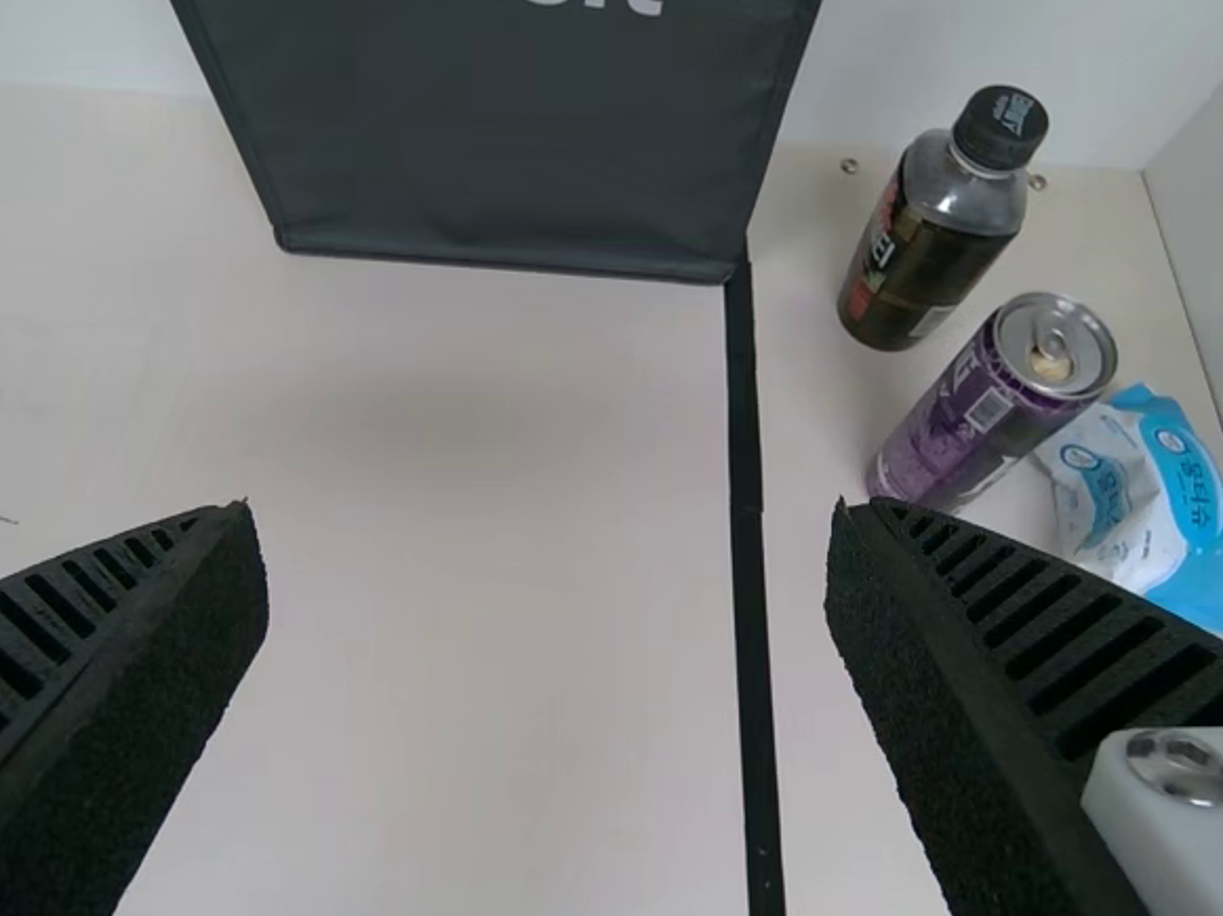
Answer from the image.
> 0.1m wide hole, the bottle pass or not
Yep
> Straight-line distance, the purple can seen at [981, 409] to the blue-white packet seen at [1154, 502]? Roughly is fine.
~0.13m
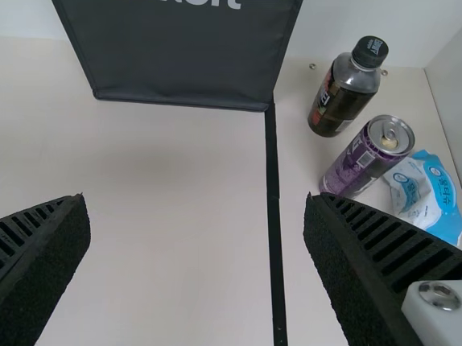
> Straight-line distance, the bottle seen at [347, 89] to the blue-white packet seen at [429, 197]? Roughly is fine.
~0.18m
